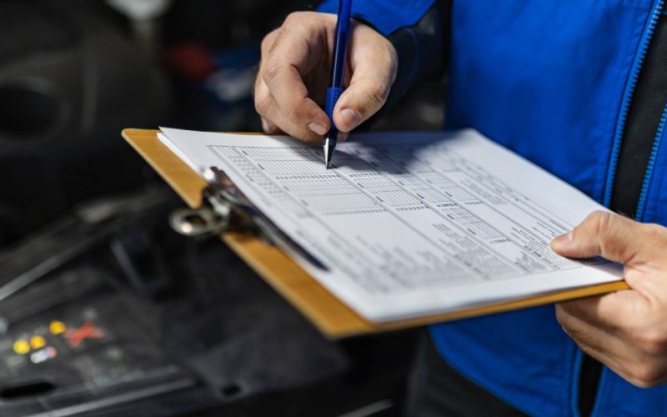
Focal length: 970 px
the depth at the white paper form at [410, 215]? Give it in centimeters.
about 66.3 centimeters
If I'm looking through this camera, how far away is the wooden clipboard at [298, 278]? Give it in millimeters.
about 563 millimeters
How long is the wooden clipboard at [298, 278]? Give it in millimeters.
about 311 millimeters
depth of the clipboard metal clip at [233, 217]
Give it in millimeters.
about 593 millimeters
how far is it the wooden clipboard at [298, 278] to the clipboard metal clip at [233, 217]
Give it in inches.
about 2.5 inches
